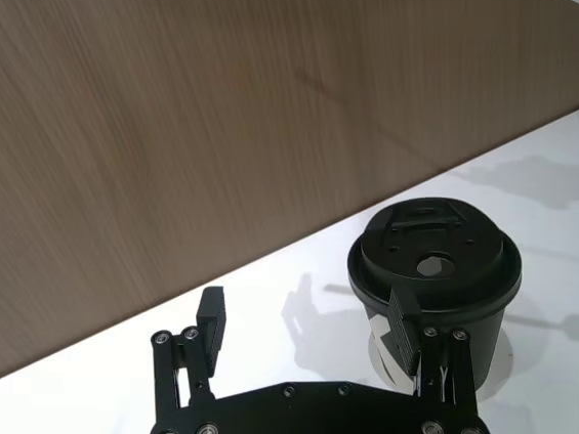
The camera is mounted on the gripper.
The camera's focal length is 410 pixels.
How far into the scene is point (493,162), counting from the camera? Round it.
around 19in

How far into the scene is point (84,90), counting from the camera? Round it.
around 11in

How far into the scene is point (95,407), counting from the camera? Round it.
around 12in

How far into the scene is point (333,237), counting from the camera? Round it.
around 17in

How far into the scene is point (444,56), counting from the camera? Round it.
around 16in

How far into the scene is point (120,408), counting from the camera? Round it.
around 12in

